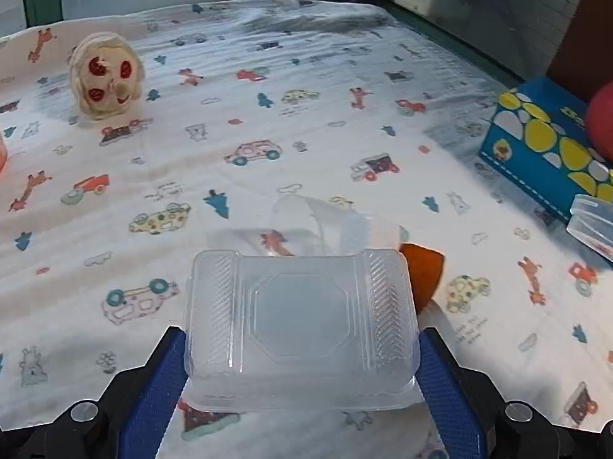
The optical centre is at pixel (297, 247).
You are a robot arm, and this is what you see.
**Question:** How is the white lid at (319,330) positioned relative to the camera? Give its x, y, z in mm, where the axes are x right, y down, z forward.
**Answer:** (5, 30, 116)

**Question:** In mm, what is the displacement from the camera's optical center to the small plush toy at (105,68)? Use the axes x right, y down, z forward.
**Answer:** (-191, -159, 316)

